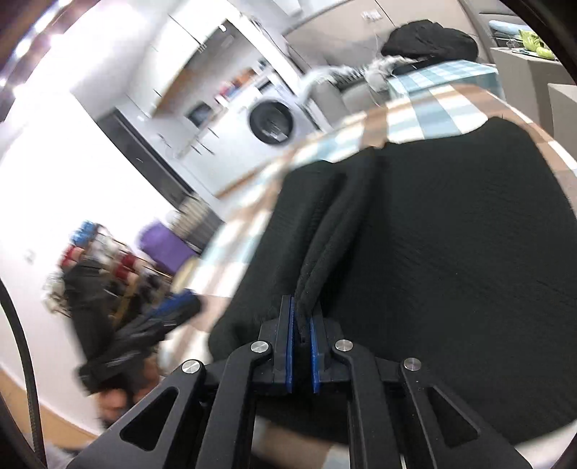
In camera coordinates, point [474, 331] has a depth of 9 centimeters.
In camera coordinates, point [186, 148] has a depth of 288 centimeters.
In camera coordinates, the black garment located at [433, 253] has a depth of 14 centimeters.
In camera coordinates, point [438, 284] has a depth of 12 centimeters.
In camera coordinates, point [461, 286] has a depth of 11 centimeters.
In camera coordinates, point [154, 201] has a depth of 193 centimeters.
